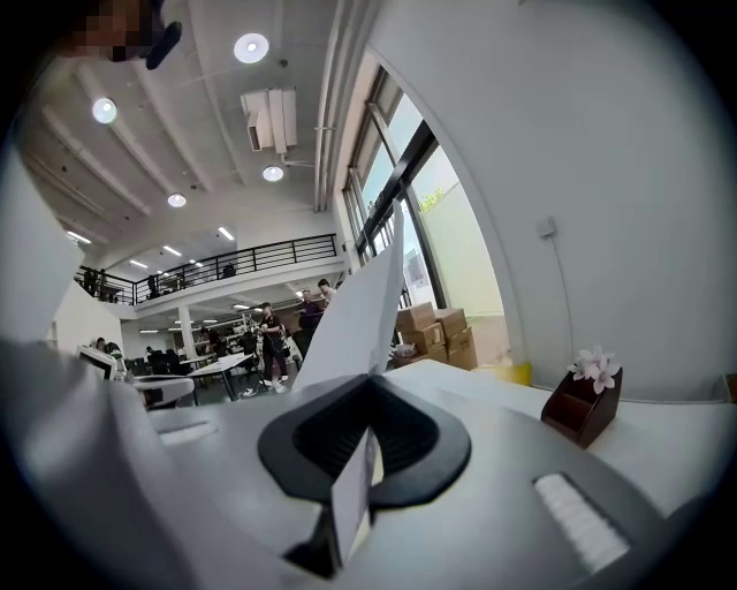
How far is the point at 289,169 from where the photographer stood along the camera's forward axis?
424.5 centimetres

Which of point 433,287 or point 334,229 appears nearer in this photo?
point 433,287

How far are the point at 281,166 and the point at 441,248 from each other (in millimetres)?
5024

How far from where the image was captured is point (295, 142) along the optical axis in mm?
3077

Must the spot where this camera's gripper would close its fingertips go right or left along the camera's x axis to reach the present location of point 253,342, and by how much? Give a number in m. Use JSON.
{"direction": "left", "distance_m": 2.731}

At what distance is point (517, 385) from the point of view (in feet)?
1.324

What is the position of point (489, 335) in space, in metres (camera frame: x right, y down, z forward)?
(1.076, 0.402, 1.387)

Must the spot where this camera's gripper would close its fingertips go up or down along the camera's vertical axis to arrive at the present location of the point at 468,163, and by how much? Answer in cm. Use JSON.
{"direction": "up", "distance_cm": 88.4}

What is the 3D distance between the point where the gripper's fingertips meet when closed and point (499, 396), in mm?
538

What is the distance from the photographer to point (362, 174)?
11.014 feet

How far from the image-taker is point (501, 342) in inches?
50.21

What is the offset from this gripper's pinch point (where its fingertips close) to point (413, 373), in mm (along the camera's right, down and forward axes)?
(200, 325, 639)

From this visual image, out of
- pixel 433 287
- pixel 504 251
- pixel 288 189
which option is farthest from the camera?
pixel 288 189

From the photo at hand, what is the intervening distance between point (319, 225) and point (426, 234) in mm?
4409

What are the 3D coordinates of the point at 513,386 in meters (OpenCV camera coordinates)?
(0.434, 0.292, 0.409)

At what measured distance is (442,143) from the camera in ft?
3.225

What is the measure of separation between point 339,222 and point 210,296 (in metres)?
4.379

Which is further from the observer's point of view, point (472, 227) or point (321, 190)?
point (321, 190)

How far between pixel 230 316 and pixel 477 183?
7336 mm

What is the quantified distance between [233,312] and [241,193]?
4.157 m

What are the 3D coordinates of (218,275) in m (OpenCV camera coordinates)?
(-4.687, -0.484, 4.275)

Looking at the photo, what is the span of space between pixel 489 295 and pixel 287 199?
6137mm

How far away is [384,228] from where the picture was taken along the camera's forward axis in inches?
109.69

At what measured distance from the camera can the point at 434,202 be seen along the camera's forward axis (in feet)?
5.531

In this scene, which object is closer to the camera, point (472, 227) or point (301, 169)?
point (472, 227)

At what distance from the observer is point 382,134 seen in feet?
6.582

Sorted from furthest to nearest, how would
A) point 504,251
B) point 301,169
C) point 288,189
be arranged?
1. point 288,189
2. point 301,169
3. point 504,251
